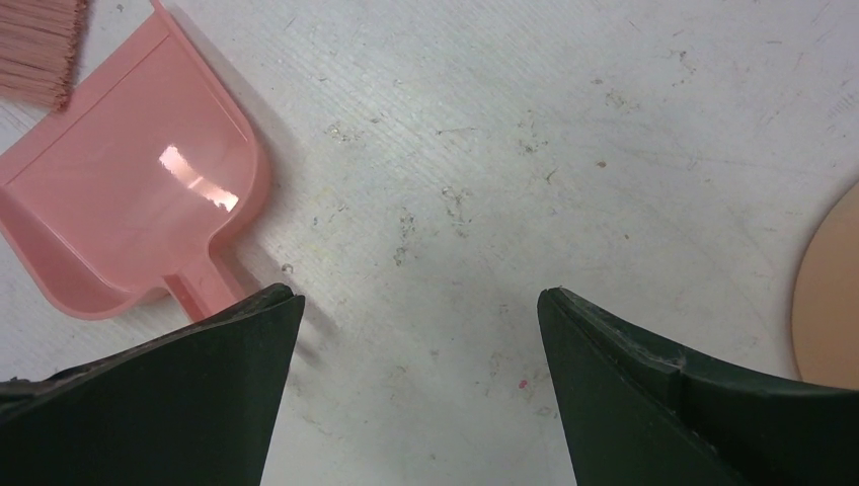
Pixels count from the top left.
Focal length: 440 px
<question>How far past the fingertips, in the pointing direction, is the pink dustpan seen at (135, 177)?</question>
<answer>Around 0.105 metres to go.</answer>
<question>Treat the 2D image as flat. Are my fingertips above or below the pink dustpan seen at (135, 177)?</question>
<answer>The fingertips appear below the pink dustpan seen at (135, 177) in the 2D image.</answer>
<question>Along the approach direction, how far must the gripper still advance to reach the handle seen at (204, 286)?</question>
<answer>0.043 metres from the fingertips.</answer>
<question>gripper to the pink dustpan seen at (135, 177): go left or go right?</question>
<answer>Left!</answer>
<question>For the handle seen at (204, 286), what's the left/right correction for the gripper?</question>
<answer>My estimate is 0.109 metres to the left.</answer>
